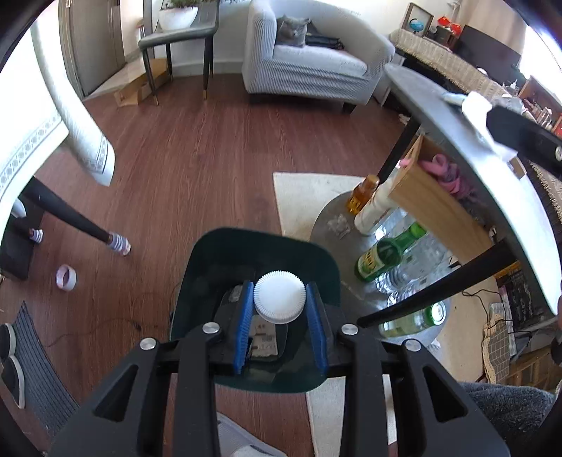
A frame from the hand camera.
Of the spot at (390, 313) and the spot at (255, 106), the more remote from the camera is the spot at (255, 106).
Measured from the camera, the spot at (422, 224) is 29.3 cm away.
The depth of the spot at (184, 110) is 92.9 cm.
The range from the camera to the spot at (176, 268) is 55.4 cm.
